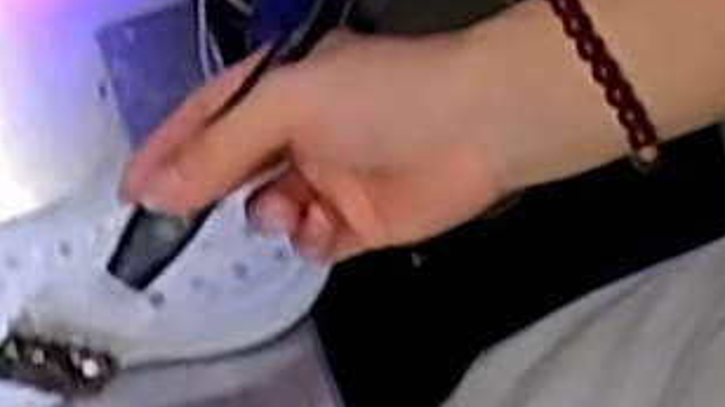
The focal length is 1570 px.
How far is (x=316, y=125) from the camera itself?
465mm

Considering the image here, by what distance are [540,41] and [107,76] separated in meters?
0.257

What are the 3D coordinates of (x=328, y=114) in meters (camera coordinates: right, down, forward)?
(-0.010, -0.026, 0.463)

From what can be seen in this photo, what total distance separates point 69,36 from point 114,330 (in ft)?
0.734

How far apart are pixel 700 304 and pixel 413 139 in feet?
0.450

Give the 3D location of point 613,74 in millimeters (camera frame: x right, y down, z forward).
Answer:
(72, -37, 448)

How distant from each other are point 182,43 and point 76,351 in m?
0.205

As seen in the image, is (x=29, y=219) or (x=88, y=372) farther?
(x=29, y=219)

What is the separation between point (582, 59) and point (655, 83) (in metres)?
0.022

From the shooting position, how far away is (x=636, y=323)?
1.879ft

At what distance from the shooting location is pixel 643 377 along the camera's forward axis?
54.0 centimetres

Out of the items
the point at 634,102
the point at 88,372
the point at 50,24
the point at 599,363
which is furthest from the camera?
the point at 50,24

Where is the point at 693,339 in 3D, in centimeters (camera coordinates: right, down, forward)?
(11.0, 4.6, 52.0)

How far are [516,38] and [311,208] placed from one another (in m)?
0.085

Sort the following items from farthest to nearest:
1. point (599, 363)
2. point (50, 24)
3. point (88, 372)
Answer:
point (50, 24)
point (599, 363)
point (88, 372)

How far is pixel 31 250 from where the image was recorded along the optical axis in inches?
23.61

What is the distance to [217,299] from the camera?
1.905 feet

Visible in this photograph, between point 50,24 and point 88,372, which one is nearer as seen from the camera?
point 88,372

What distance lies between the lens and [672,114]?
0.457 m

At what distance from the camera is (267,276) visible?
0.575 meters

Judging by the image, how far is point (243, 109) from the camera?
0.467 meters

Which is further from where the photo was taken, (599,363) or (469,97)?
(599,363)

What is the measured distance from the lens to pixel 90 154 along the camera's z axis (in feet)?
2.110
